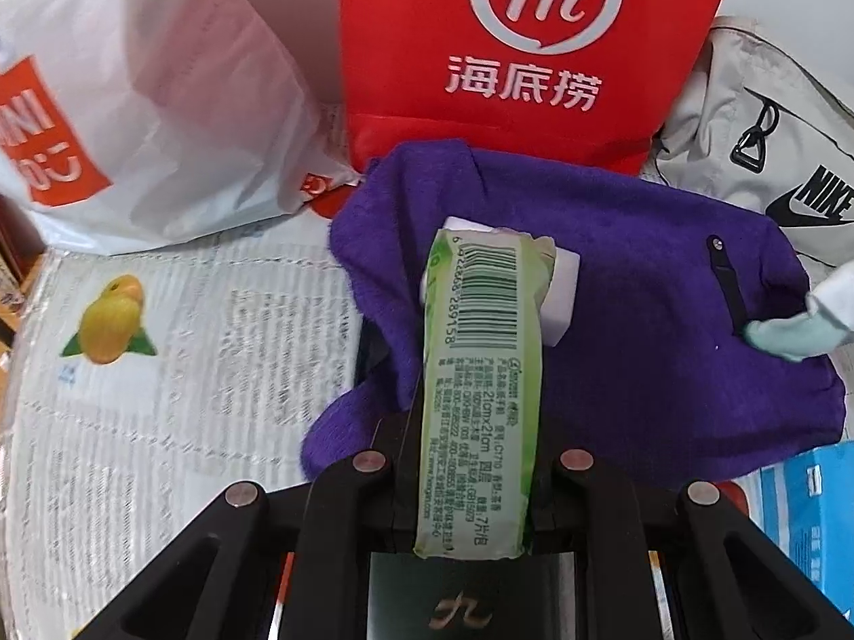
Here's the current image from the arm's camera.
(1) Is the green tissue pack narrow enough to fit between the fingers when they open to 5 centimetres?
A. Yes
B. No
Solution: A
(2) To get the green tissue pack to the purple towel at column 612, row 279, which way does it have to go in the frame: down or up?
A. down
B. up
Solution: B
(3) Is the purple towel at column 612, row 279 found to the left or right of the green tissue pack in this wrist-cam image?
A. left
B. right
Solution: B
